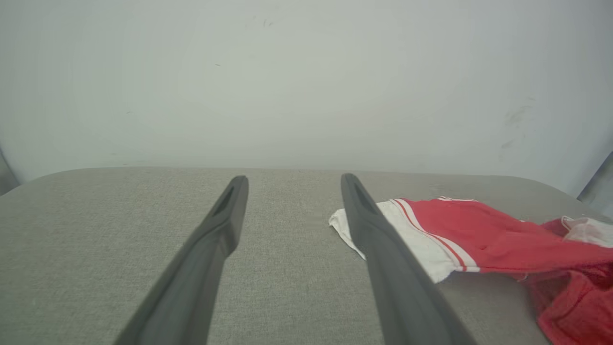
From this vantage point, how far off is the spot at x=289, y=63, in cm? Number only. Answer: 52.8
